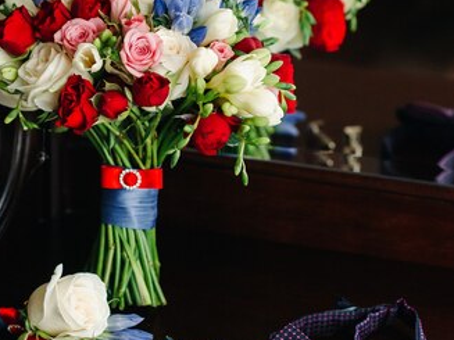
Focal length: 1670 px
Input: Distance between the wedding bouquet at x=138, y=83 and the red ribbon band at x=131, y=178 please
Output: About 10.6 cm.
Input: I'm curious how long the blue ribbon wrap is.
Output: About 4.0 cm.
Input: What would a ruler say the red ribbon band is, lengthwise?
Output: About 4.3 cm.
